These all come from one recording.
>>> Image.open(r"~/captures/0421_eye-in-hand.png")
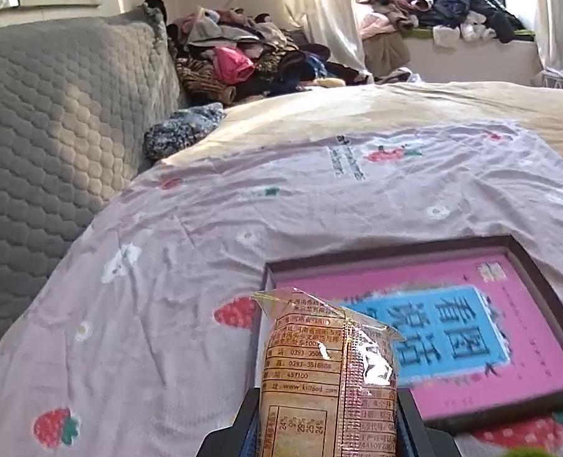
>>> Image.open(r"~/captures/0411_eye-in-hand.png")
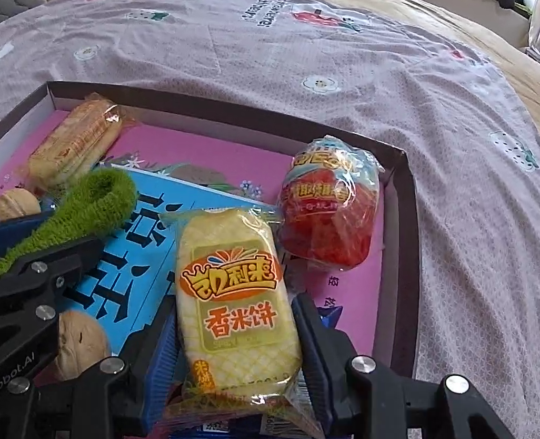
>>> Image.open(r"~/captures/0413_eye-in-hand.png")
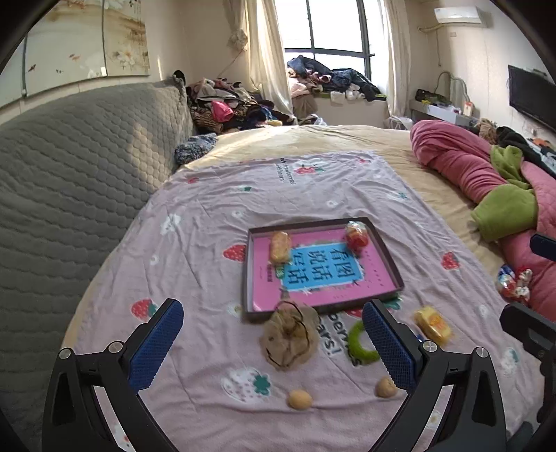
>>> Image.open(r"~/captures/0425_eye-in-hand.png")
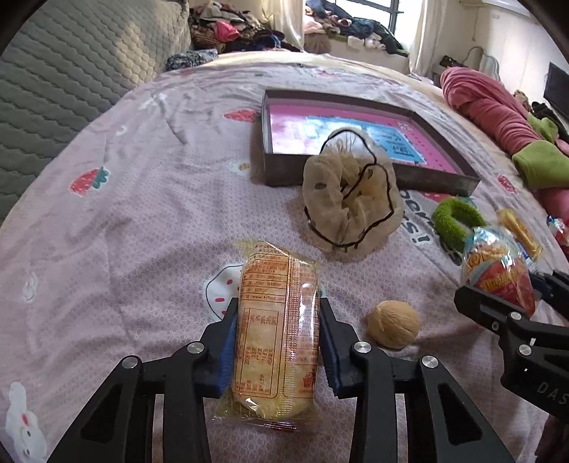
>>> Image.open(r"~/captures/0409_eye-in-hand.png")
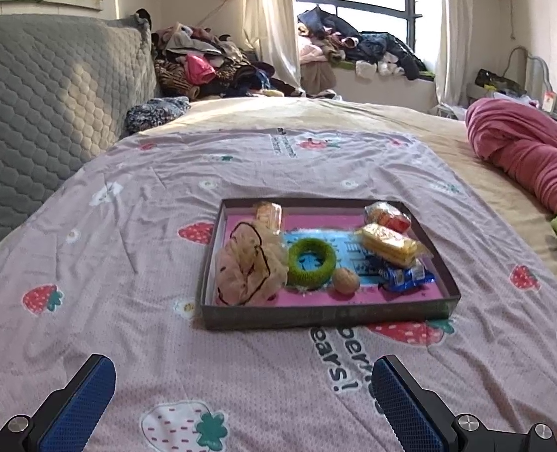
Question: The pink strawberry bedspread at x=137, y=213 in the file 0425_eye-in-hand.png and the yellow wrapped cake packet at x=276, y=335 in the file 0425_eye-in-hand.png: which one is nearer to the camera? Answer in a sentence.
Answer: Of the pink strawberry bedspread at x=137, y=213 in the file 0425_eye-in-hand.png and the yellow wrapped cake packet at x=276, y=335 in the file 0425_eye-in-hand.png, the one in front from the camera's view is the yellow wrapped cake packet.

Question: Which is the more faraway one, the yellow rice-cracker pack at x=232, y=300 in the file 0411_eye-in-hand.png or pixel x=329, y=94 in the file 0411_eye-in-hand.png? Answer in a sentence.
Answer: Between the yellow rice-cracker pack at x=232, y=300 in the file 0411_eye-in-hand.png and pixel x=329, y=94 in the file 0411_eye-in-hand.png, the more distant from the lens is pixel x=329, y=94 in the file 0411_eye-in-hand.png.

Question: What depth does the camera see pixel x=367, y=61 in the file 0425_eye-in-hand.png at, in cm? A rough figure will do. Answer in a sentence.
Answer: The estimated depth of pixel x=367, y=61 in the file 0425_eye-in-hand.png from the camera is 207 cm.

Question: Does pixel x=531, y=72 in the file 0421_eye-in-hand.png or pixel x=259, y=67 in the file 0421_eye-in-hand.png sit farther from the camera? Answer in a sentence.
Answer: In terms of distance to the camera, between pixel x=531, y=72 in the file 0421_eye-in-hand.png and pixel x=259, y=67 in the file 0421_eye-in-hand.png the larger belongs to pixel x=531, y=72 in the file 0421_eye-in-hand.png.

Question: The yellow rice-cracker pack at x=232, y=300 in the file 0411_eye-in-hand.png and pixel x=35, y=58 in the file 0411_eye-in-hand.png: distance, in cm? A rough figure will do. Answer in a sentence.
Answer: The direct distance between the yellow rice-cracker pack at x=232, y=300 in the file 0411_eye-in-hand.png and pixel x=35, y=58 in the file 0411_eye-in-hand.png works out to 43 cm.

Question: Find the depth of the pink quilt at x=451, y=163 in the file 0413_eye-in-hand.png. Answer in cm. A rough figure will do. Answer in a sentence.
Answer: The distance between the camera and the pink quilt at x=451, y=163 in the file 0413_eye-in-hand.png comes out to 63 cm.

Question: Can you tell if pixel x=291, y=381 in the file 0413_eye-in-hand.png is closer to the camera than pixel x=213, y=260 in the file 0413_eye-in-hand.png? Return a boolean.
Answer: True

